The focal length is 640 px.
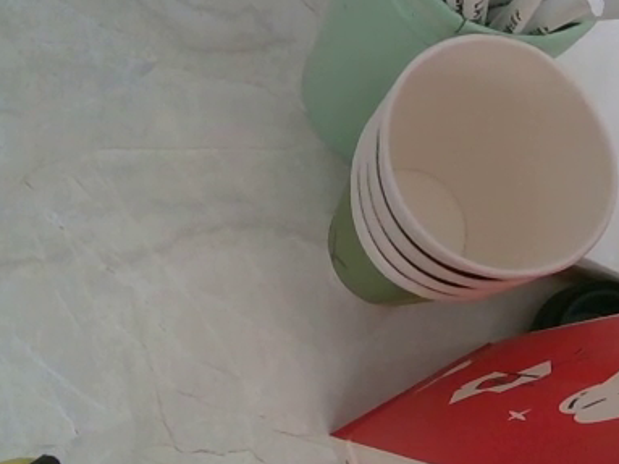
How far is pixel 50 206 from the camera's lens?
0.337 meters

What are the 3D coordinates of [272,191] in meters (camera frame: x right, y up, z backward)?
(-0.020, 0.022, -0.359)

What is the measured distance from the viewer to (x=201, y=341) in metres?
0.332

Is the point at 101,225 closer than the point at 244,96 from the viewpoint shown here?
Yes

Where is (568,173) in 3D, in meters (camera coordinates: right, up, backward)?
(0.100, 0.023, -0.238)

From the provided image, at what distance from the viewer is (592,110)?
0.222 m

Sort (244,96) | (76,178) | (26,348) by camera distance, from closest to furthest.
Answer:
(26,348), (76,178), (244,96)

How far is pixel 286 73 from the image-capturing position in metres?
0.379

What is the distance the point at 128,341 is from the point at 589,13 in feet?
0.838

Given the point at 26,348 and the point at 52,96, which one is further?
the point at 52,96

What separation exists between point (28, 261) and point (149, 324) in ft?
0.217

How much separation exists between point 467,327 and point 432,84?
0.565 ft

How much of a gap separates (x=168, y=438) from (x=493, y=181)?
0.200 m

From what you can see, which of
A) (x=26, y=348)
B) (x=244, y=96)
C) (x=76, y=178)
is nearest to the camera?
(x=26, y=348)

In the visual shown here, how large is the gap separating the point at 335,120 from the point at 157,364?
15.7 centimetres

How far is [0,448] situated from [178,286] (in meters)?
0.109

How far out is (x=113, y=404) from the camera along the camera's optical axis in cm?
31.8

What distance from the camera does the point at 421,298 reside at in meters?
0.287

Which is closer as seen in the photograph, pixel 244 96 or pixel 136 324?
pixel 136 324

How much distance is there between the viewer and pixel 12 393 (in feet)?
1.022

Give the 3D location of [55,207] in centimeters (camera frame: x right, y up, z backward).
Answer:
(-12.8, 1.2, -33.7)

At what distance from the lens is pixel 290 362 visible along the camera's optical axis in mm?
337

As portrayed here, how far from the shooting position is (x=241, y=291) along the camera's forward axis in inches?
13.47
